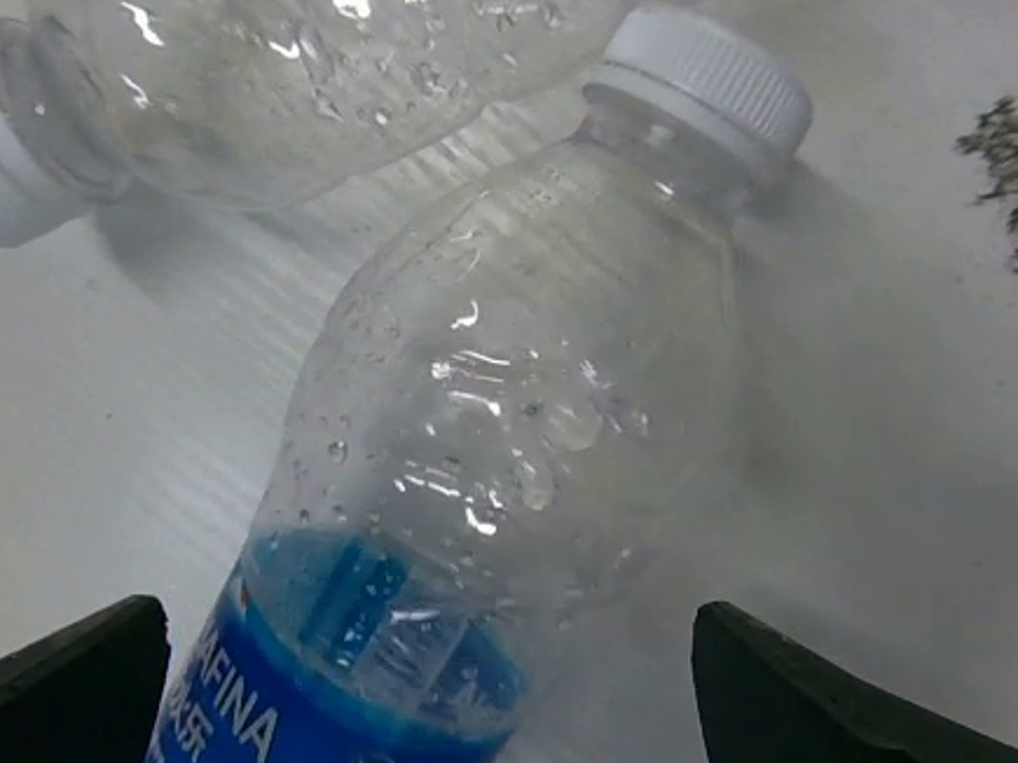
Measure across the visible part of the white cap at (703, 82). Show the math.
Physical span: about 3.0 cm
Edges: (616, 33), (801, 138)
Span in the image = sqrt((801 - 616)^2 + (138 - 33)^2) = 213 px
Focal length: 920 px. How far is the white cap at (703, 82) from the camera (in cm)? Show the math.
Depth = focal length * physical span / span in the image = 920 * 3.0 / 213 = 13.0 cm
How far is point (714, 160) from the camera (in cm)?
12.8
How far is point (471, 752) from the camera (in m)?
0.15
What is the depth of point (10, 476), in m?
0.21
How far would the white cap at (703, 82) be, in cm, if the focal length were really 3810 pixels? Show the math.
Depth = focal length * physical span / span in the image = 3810 * 3.0 / 213 = 53.7 cm
